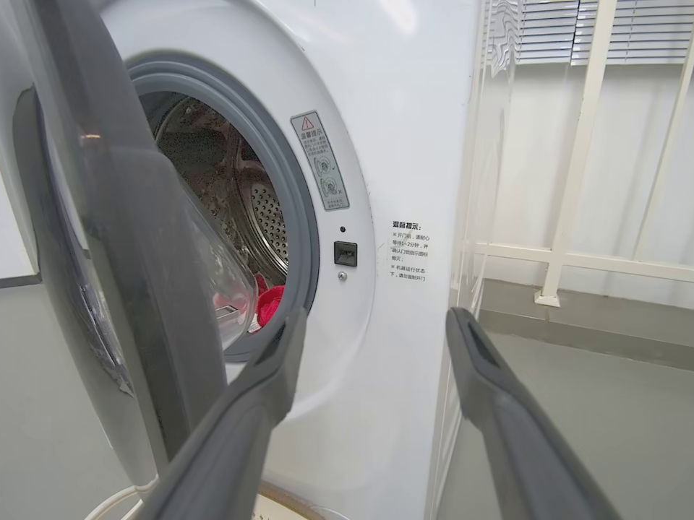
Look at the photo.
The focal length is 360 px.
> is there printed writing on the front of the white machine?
yes, there's some dark printed text on it.
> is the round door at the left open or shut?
wide open
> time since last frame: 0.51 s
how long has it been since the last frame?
it's been 0.51 s since the last frame.
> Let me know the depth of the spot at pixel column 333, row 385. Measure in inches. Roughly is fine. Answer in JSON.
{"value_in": 14}
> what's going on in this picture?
a gripper is held in front of a white front-loading washing machine with its door open and something red inside, with a white railing off to the right.
